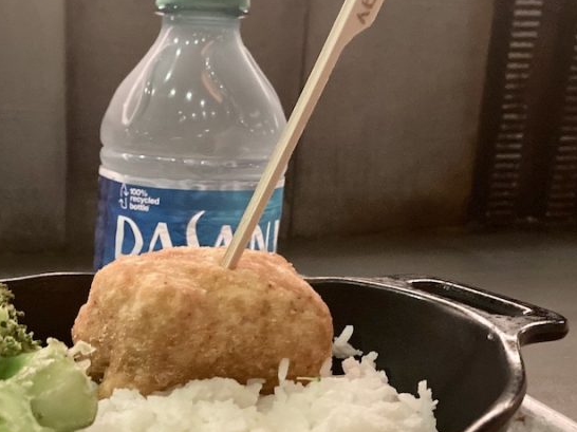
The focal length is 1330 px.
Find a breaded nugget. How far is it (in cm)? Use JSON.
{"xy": [200, 321], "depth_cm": 35.9}
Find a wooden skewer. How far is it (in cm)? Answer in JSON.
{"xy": [328, 57], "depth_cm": 36.2}
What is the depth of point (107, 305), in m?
0.370
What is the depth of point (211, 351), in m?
0.360
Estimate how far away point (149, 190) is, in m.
0.476
